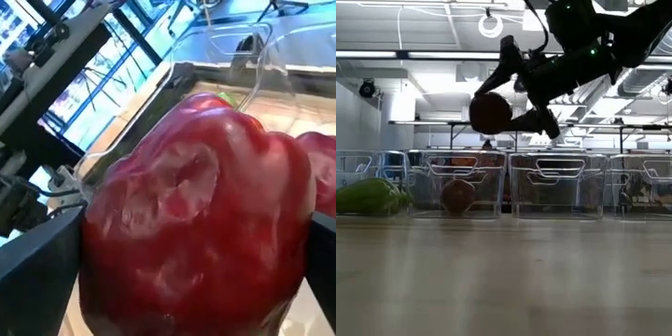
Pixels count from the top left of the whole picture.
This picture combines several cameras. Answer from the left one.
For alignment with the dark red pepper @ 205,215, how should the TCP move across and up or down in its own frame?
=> 0.0 centimetres to the right / 1.6 centimetres up
